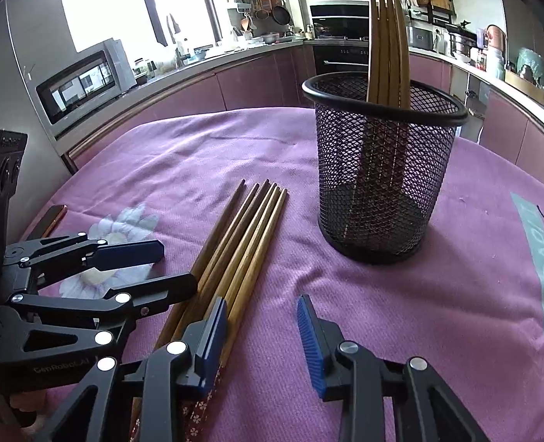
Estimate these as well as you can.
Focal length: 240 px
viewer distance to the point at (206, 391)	61 mm
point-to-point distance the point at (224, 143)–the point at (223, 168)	65 mm
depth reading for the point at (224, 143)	288 mm
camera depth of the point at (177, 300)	122 mm
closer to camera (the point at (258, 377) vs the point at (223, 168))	the point at (258, 377)
